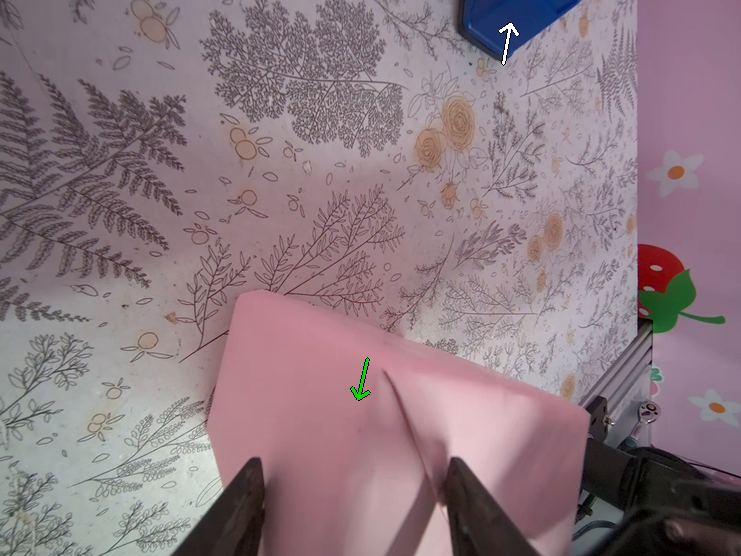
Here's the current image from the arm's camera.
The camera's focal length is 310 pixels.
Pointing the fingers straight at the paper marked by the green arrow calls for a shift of 0.001 meters right and 0.030 meters up.
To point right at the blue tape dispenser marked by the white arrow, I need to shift 0.121 meters right and 0.152 meters up.
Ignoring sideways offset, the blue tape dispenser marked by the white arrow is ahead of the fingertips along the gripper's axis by 0.236 meters.
